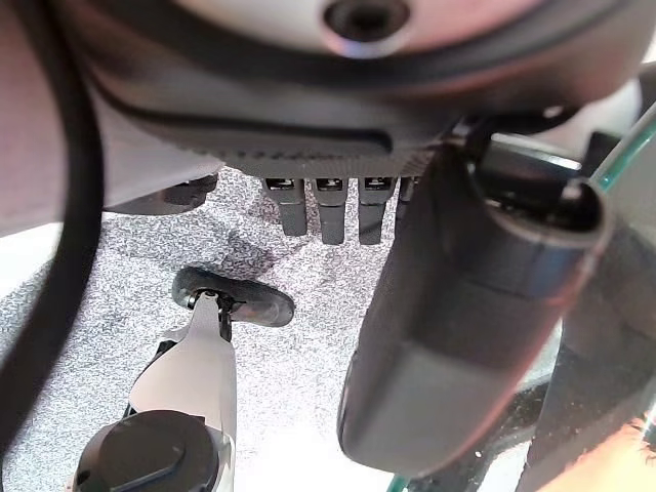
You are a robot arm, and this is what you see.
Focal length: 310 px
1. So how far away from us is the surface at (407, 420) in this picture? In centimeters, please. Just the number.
7.4
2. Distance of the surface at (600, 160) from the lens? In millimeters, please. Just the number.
163
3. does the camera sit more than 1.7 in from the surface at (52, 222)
yes
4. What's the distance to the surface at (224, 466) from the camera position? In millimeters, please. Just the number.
206
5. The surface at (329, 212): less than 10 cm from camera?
no
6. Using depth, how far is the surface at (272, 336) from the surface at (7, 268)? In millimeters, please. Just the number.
431
